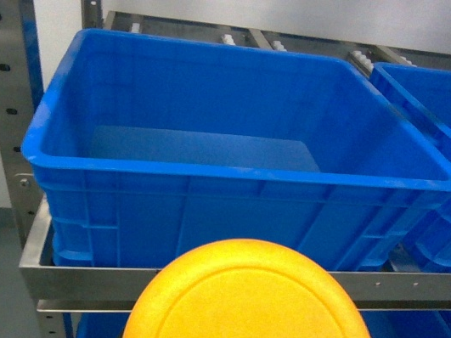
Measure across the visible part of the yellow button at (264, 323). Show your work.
Real size ≈ 5.2 cm
Edge pixels: (127, 323), (363, 323)
Size in the image = 363 − 127 = 236 px
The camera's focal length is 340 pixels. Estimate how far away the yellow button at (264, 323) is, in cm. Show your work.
Distance = focal length × real size / size in the image = 340 × 5.2 / 236 = 7.5 cm
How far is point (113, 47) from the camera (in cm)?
50.0
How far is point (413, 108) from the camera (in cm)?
46.6
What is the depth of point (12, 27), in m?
0.34
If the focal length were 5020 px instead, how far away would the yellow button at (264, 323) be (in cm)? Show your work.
Distance = focal length × real size / size in the image = 5020 × 5.2 / 236 = 110.6 cm
